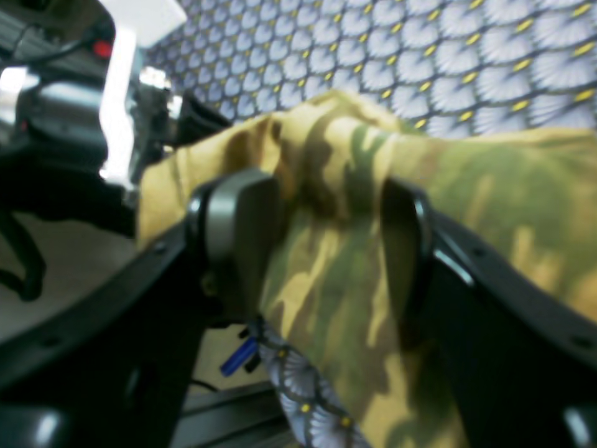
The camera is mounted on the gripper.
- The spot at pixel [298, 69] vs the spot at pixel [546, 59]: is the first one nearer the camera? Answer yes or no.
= No.
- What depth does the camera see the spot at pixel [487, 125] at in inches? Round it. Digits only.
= 8
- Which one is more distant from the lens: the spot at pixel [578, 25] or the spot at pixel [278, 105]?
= spot at pixel [278, 105]
